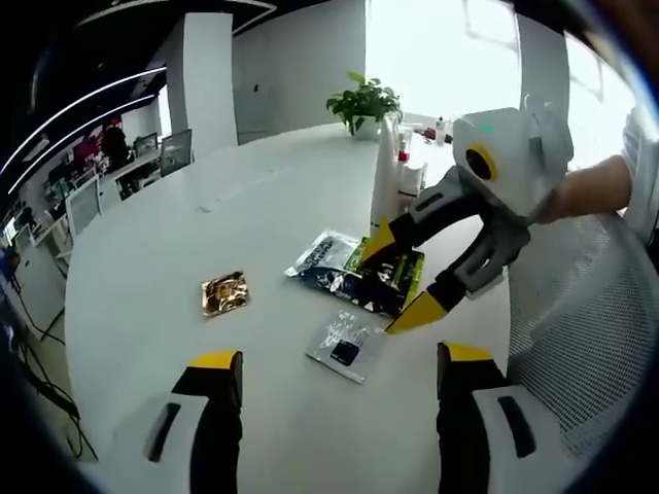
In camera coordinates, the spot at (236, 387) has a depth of 0.07 metres.
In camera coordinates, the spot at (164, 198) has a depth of 0.52 metres.
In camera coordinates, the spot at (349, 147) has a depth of 0.83 metres.
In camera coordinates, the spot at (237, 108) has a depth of 2.93 metres.
